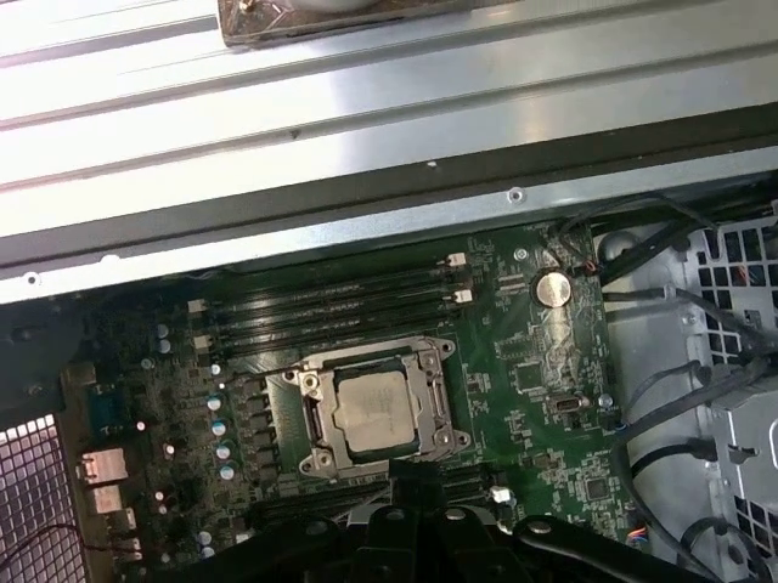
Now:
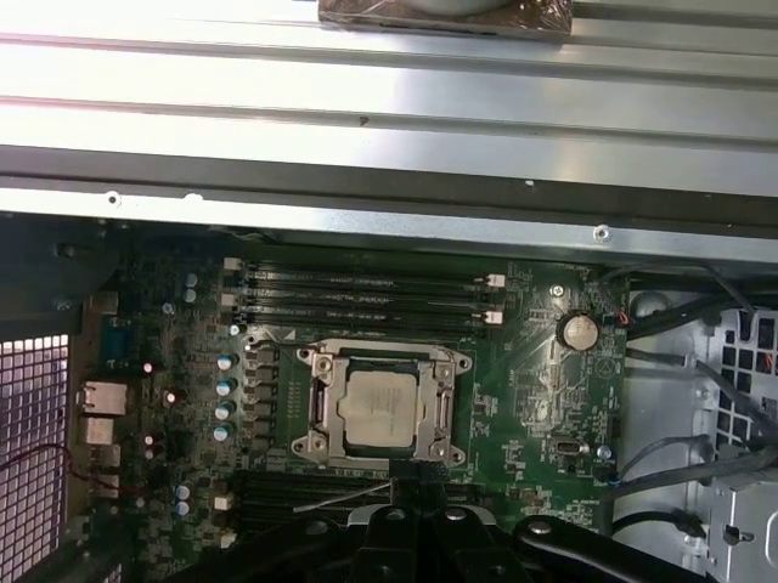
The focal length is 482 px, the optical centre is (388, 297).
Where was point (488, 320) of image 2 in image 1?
[458, 299]
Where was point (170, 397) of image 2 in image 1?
[170, 449]
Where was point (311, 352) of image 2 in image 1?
[296, 373]
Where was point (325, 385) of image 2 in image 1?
[316, 401]
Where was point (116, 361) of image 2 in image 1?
[109, 427]
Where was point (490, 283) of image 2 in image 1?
[452, 263]
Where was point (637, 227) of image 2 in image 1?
[552, 181]
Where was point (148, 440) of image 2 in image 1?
[159, 495]
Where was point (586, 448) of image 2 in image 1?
[586, 401]
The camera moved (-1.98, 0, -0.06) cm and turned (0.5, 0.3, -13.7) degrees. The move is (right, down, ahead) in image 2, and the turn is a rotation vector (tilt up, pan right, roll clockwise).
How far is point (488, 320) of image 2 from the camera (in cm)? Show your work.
In image 1: (458, 299)
Lens distortion: small
Corrected for the turn = (458, 299) rotated by (-0.5, -0.3, 13.7) degrees = (453, 319)
Shift in x = 453 - 488 = -35 px
Pixels from centre = 453 - 388 = 65 px
Depth = (focal length · move right - pixels from centre · move ahead) / shift = (482 · (-1.98) - 65 · (-0.06)) / (-35) = (-954.36 - (-3.9)) / (-35) = -950.46 / (-35) = 27.2 cm
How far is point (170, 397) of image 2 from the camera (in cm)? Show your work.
In image 1: (170, 449)
Lens distortion: small
Corrected for the turn = (170, 449) rotated by (-0.5, -0.3, 13.7) degrees = (136, 397)
Shift in x = 136 - 170 = -34 px
Pixels from centre = 136 - 388 = -252 px
Depth = (focal length · move right - pixels from centre · move ahead) / shift = (482 · (-1.98) - (-252) · (-0.06)) / (-34) = (-954.36 - 15.12) / (-34) = -969.48 / (-34) = 28.5 cm
